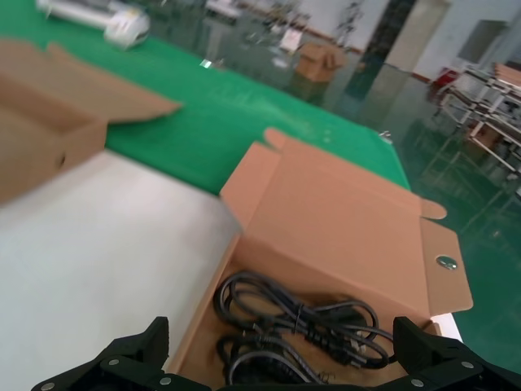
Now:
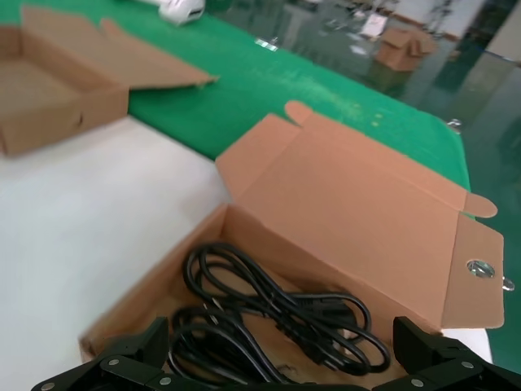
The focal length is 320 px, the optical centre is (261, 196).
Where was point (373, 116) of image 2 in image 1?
[323, 132]
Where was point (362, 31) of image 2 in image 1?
[281, 45]
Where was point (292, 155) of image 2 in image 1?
[282, 181]
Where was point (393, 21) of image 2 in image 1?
[306, 35]
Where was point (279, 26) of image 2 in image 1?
[199, 39]
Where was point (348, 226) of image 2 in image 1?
[342, 240]
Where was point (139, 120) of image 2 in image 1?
[117, 154]
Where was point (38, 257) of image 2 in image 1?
[63, 313]
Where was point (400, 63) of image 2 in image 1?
[318, 75]
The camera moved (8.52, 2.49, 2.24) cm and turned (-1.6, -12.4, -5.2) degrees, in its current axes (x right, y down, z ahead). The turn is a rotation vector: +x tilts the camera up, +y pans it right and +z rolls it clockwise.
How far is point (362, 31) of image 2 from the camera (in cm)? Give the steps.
In image 1: (281, 45)
Lens distortion: small
Corrected for the turn = (281, 45) rotated by (1.6, 12.4, 5.2) degrees = (368, 33)
Shift in x = 368 - 362 = 6 px, too small to triangulate
Depth ≈ 561.7 cm
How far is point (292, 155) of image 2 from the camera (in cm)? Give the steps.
In image 1: (282, 181)
Lens distortion: small
Corrected for the turn = (282, 181) rotated by (1.6, 12.4, 5.2) degrees = (355, 177)
Shift in x = 355 - 292 = 63 px
Pixels from centre = 355 - 261 = 94 px
Depth = (focal length · move right - pixels from centre · move ahead) / shift = (320 · 8.52 - 94 · 2.24) / 63 = (2726.4 - 210.56) / 63 = 2515.84 / 63 = 39.9 cm
